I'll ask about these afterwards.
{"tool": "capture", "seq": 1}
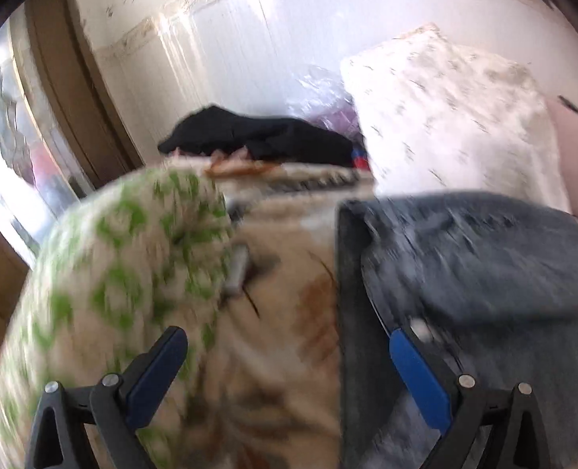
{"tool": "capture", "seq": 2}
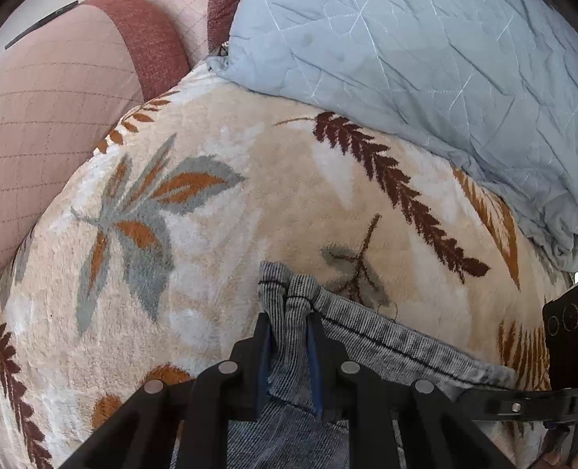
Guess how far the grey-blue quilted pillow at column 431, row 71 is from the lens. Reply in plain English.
In camera coordinates, the grey-blue quilted pillow at column 431, row 71 has a depth of 0.175 m.
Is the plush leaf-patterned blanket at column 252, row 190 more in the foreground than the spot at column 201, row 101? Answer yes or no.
yes
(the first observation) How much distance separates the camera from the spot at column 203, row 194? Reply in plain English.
The spot at column 203, row 194 is at a depth of 0.215 m.
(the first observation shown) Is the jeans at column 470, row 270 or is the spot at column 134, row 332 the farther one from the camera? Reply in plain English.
Of the pair the jeans at column 470, row 270 and the spot at column 134, row 332, the one farther out is the jeans at column 470, row 270.
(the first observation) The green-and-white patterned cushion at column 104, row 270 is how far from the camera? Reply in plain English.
The distance between the lens and the green-and-white patterned cushion at column 104, row 270 is 0.110 m.
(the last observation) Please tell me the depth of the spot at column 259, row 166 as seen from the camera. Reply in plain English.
From where the picture was taken, the spot at column 259, row 166 is about 0.184 m away.
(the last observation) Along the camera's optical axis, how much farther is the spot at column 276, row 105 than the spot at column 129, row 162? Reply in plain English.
The additional distance from the camera to the spot at column 276, row 105, beyond the spot at column 129, row 162, is 0.050 m.
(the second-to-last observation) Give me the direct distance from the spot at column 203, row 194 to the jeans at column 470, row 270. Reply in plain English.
The segment joining the spot at column 203, row 194 and the jeans at column 470, row 270 has a length of 0.271 m.
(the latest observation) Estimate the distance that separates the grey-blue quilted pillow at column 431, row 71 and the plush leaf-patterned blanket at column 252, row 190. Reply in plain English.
Measured point to point, the grey-blue quilted pillow at column 431, row 71 and the plush leaf-patterned blanket at column 252, row 190 are 0.218 m apart.
